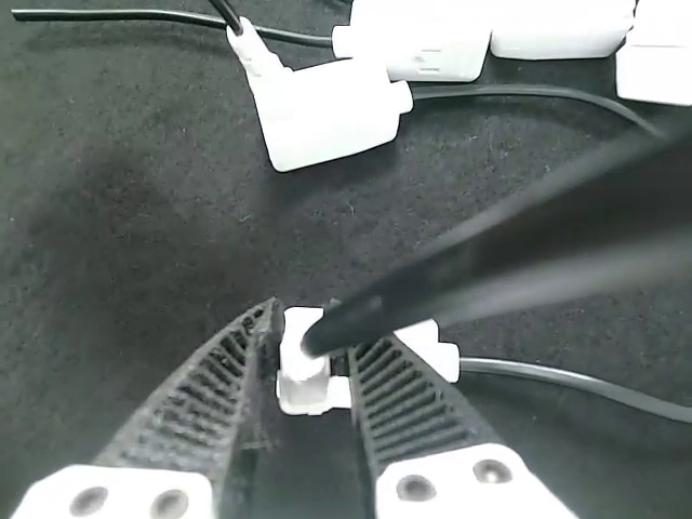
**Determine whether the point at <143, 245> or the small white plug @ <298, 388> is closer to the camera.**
the small white plug @ <298, 388>

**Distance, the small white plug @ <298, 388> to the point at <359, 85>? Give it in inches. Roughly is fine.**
4in

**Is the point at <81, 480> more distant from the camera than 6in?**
no

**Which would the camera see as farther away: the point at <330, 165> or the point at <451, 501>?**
the point at <330, 165>

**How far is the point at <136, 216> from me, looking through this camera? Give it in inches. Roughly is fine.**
7in

